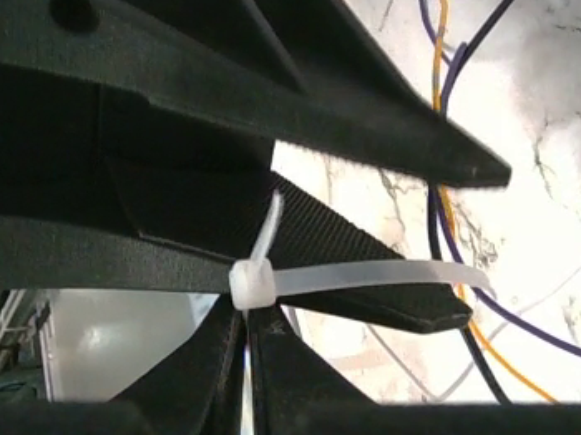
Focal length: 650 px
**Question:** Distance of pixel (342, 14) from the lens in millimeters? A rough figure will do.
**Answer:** 145 millimeters

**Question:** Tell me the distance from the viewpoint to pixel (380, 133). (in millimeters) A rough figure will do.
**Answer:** 110 millimeters

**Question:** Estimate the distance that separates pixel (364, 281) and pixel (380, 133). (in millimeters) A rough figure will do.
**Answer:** 30 millimeters

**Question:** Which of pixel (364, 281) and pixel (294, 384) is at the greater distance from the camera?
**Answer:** Pixel (364, 281)

